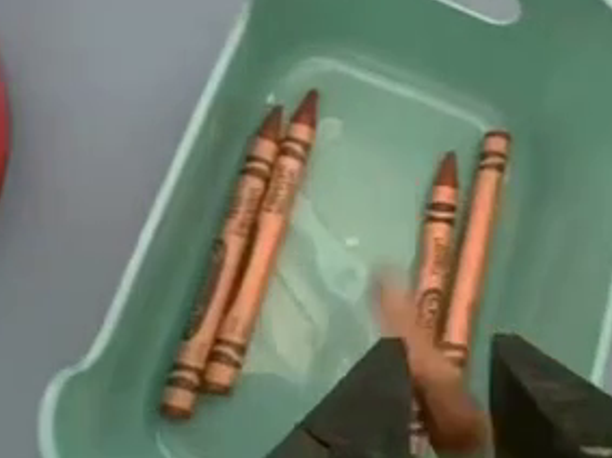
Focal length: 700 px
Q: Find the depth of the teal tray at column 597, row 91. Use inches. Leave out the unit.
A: 7.1
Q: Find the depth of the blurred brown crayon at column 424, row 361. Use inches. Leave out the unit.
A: 7.5
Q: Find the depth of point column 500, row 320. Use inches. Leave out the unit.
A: 7.7
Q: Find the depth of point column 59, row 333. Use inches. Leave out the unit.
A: 7.6
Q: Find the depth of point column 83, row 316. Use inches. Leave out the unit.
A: 7.6
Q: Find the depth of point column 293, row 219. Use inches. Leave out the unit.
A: 8.1
